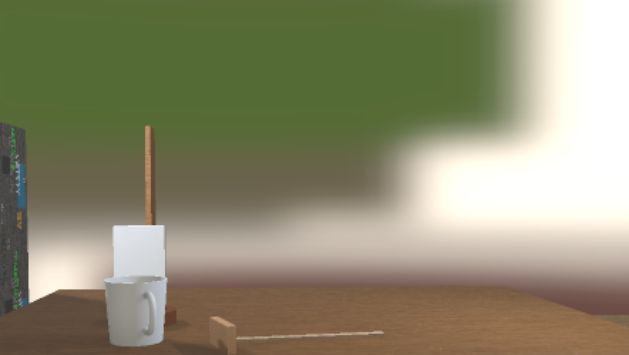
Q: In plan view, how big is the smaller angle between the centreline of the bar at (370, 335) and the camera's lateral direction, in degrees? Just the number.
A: 14
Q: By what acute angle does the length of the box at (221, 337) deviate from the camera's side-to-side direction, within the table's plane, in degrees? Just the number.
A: 62
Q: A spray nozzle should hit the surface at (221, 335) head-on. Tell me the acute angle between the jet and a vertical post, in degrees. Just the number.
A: 90
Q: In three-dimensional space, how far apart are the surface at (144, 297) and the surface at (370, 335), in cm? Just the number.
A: 35.7
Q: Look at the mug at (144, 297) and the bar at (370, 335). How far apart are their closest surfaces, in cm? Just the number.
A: 9.1
